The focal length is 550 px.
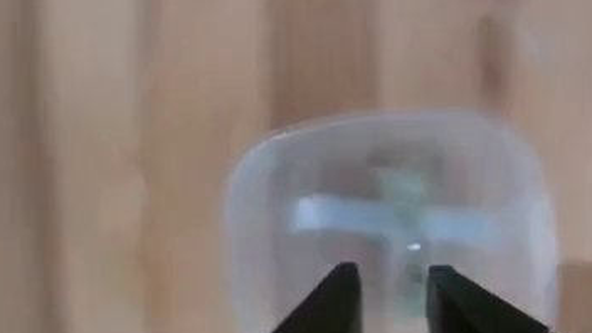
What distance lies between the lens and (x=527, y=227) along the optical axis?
0.610 ft

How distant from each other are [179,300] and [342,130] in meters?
0.092

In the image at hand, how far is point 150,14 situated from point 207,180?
65mm

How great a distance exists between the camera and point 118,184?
0.218m

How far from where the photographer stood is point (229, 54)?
0.673 ft

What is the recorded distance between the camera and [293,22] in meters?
0.199

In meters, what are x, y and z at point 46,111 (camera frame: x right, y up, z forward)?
(-0.097, 0.021, 0.223)

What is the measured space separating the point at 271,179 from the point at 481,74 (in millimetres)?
84

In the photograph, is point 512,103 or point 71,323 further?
point 71,323

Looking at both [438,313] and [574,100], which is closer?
[438,313]

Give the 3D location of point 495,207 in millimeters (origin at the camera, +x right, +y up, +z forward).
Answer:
(72, -15, 190)

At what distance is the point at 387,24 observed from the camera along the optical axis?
0.629 feet

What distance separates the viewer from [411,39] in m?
0.190

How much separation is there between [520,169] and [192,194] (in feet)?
0.397

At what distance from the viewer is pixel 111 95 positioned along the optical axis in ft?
0.711

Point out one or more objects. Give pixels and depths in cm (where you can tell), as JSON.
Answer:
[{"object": "candy", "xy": [394, 204], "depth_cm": 20.0}, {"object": "clear plastic cup", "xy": [385, 251]}]

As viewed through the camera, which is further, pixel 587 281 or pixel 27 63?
pixel 27 63

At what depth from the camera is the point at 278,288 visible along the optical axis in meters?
0.211
